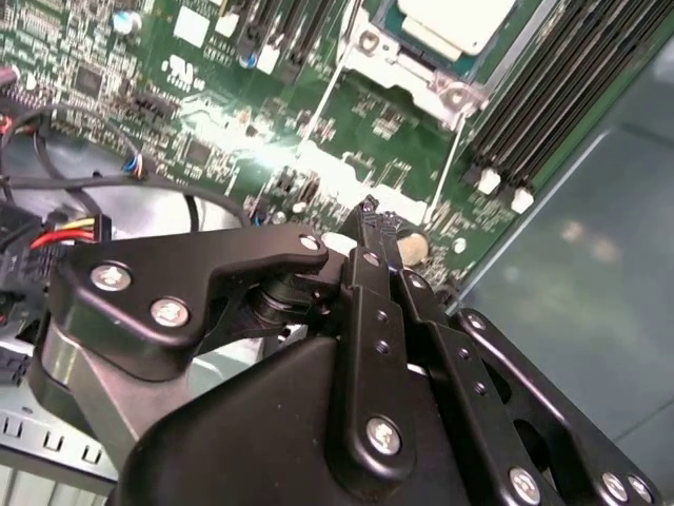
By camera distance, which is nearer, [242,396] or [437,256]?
[242,396]

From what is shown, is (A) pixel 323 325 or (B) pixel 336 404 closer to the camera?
(B) pixel 336 404

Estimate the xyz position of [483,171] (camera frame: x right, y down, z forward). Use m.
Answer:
(0.072, -0.038, 0.201)

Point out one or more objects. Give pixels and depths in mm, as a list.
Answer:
- cpu (455, 19): 171 mm
- cover (421, 77): 185 mm

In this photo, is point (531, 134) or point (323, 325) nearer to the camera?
point (323, 325)

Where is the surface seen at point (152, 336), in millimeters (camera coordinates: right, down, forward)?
(-29, 14, 66)

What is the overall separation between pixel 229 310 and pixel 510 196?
15.4cm

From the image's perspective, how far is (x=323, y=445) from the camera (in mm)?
66

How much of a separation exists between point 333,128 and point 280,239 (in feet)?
0.355

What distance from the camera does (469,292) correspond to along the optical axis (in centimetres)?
23.8

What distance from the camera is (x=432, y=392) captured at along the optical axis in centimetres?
9.2

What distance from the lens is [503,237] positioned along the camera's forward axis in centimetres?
22.7

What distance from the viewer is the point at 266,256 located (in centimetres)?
10.2

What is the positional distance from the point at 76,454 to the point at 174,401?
18.7 centimetres

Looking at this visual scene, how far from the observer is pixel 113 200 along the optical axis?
0.242 m

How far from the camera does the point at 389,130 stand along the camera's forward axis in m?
0.204

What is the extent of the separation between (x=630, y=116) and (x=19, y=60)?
0.280m

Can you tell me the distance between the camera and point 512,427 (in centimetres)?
8.1
